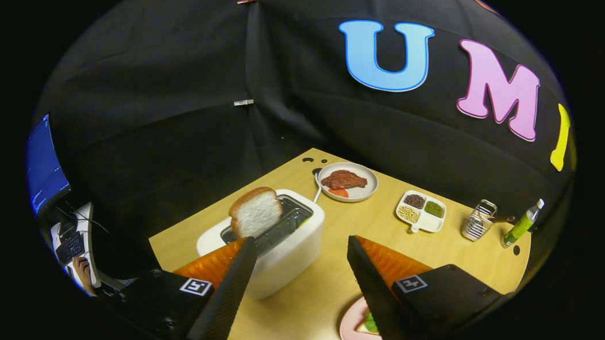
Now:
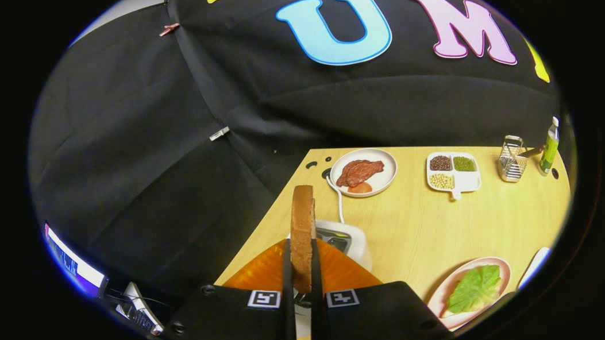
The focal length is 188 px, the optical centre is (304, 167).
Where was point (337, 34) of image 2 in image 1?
[380, 60]
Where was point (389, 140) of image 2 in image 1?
[381, 166]
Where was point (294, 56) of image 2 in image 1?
[336, 65]
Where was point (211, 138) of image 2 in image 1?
[235, 103]
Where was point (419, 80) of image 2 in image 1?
[431, 123]
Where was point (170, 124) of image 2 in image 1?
[205, 81]
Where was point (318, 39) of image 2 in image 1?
[362, 59]
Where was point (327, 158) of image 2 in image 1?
[323, 160]
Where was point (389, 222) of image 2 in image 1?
[346, 227]
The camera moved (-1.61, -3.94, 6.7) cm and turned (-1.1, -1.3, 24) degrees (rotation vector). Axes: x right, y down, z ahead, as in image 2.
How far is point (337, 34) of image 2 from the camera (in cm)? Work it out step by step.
Same point in image 1: (380, 60)
Lens distortion: too large to triangulate
Estimated depth ≈ 42.0 cm
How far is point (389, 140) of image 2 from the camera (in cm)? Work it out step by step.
Same point in image 1: (381, 166)
Lens distortion: too large to triangulate
Estimated depth ≈ 63.5 cm
